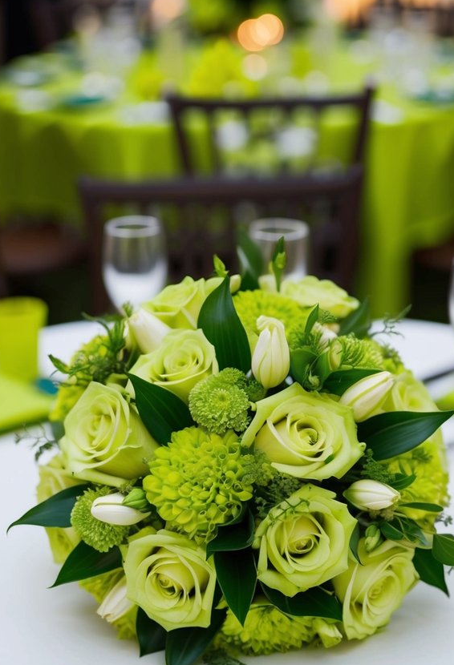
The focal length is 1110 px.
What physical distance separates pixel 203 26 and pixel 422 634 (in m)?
3.49

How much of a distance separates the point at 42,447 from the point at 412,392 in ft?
1.11

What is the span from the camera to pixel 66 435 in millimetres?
956

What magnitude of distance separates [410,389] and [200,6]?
3.31 m

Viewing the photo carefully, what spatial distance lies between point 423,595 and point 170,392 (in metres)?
0.33

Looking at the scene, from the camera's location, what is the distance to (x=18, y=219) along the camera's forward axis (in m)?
3.60

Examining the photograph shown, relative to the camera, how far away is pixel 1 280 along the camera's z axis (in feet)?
7.12

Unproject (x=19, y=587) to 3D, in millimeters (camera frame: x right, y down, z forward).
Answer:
(-196, 242, 1055)

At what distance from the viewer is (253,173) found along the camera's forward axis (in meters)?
2.96

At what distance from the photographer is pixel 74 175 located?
3.35 meters

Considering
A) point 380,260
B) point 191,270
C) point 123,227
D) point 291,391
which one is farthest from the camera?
point 380,260

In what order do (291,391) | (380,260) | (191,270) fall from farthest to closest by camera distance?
(380,260) > (191,270) > (291,391)

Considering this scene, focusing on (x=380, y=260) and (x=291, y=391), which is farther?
(x=380, y=260)

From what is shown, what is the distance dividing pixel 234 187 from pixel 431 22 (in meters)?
3.56

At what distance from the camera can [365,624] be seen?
926 millimetres

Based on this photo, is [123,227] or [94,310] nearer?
[123,227]

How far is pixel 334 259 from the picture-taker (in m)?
3.10

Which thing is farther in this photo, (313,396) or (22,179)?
(22,179)

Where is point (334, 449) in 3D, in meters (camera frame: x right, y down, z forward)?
(0.08, 0.09, 0.87)

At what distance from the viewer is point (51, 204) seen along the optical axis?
350 cm

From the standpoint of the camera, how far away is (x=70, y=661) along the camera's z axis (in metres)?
0.94

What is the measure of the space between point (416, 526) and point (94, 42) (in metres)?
3.07

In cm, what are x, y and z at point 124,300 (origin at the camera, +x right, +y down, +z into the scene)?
(-14, -5, 154)
